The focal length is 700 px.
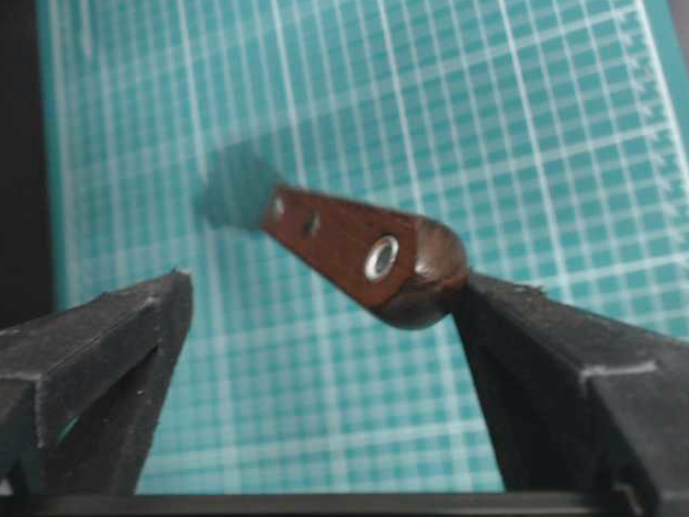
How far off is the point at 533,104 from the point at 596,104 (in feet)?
0.079

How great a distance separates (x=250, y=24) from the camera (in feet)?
1.114

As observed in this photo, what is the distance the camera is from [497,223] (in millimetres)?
283

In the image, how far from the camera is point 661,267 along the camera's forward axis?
0.259 meters

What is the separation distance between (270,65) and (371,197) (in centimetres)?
8.5

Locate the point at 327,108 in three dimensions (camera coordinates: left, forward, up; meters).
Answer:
(0.008, 0.317, 0.068)

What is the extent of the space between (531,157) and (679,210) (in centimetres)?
5.8

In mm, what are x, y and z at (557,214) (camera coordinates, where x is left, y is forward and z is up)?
(-84, 275, 17)

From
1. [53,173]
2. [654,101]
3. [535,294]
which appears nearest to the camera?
[535,294]

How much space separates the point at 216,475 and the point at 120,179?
0.154m

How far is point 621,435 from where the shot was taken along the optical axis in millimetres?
74

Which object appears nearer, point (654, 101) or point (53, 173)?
point (654, 101)

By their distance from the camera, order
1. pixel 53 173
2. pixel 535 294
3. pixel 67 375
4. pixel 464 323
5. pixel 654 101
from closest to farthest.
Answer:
pixel 67 375 → pixel 535 294 → pixel 464 323 → pixel 654 101 → pixel 53 173

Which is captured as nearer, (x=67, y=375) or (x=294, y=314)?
(x=67, y=375)

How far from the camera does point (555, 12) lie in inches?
11.30

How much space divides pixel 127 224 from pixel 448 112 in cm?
16.6

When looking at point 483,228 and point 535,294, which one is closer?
point 535,294

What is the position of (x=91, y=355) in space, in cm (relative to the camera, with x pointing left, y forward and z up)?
(3.5, 9.7, -1.3)

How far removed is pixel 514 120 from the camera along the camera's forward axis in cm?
28.6

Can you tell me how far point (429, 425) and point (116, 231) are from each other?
0.181m

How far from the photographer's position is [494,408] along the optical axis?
0.443ft

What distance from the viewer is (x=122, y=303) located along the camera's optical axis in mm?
118

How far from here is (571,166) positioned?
276mm
